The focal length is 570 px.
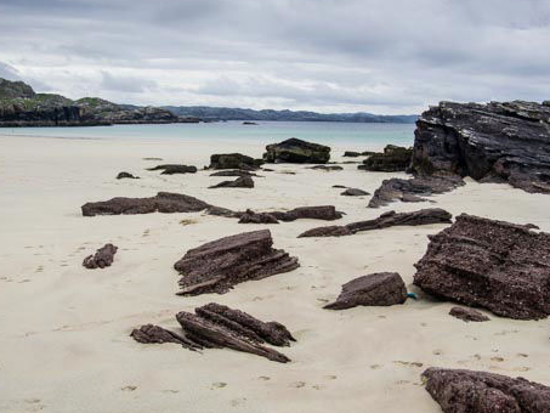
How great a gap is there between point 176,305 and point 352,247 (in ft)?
13.6

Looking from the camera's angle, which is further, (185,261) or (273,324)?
(185,261)

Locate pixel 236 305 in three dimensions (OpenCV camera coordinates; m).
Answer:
(-0.50, 1.27, 7.31)

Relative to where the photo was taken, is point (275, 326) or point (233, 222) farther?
point (233, 222)

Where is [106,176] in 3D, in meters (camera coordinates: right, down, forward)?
(-7.52, -1.32, 24.94)

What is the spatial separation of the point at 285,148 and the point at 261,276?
26654 millimetres

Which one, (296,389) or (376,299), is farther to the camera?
(376,299)

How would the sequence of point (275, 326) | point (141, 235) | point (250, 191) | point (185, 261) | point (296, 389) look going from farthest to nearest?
1. point (250, 191)
2. point (141, 235)
3. point (185, 261)
4. point (275, 326)
5. point (296, 389)

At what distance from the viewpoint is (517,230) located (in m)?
7.92

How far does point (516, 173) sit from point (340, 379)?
2043 cm

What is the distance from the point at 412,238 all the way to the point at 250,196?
8629mm

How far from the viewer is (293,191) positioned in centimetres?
2080

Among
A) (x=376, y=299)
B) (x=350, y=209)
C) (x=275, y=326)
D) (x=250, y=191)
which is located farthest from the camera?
(x=250, y=191)

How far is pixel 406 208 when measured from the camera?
53.7 feet

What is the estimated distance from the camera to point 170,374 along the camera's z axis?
512 centimetres

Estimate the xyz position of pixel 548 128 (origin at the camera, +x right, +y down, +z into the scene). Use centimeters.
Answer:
(1241, -357, 2680)

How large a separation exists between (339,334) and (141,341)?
215 centimetres

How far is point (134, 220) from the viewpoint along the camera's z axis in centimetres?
1338

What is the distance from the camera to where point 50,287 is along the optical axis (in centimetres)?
790

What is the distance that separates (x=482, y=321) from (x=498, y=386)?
2358 millimetres

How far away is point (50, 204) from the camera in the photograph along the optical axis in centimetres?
1588

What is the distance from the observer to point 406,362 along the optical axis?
559cm

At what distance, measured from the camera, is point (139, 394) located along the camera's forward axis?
4.74m
